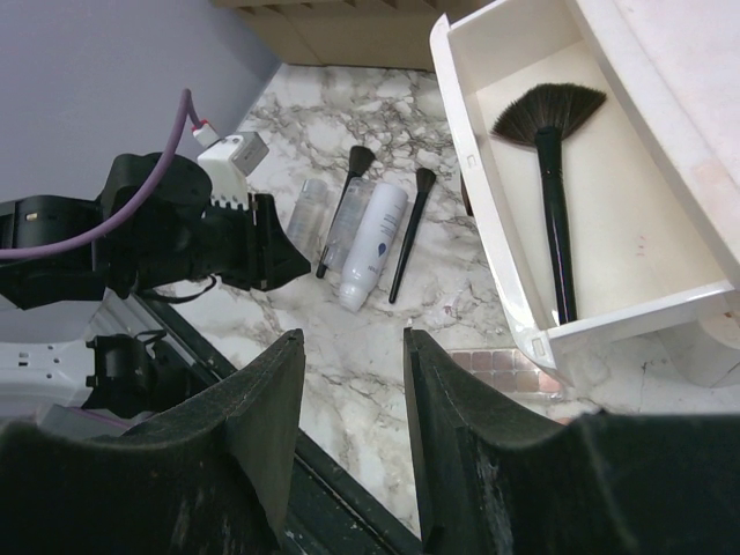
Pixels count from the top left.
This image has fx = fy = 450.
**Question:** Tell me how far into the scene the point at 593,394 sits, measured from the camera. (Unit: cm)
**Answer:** ~40.8 cm.

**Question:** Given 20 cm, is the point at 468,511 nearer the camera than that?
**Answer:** Yes.

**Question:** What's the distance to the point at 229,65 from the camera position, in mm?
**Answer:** ~795 mm.

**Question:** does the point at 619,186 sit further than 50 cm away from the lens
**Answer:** No.

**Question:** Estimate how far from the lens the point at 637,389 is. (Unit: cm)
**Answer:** ~39.4 cm.

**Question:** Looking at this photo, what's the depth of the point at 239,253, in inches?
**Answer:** ~17.8 in.

